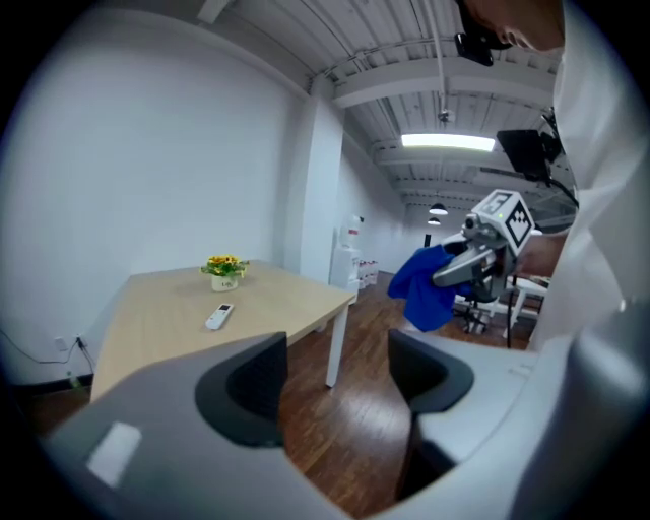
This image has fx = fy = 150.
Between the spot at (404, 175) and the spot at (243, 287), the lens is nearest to the spot at (243, 287).
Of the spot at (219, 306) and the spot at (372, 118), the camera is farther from the spot at (372, 118).
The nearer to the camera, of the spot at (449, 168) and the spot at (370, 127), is the spot at (370, 127).
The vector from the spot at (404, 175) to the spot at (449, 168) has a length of 1.15 m.
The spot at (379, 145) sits 2.31 m from the camera.
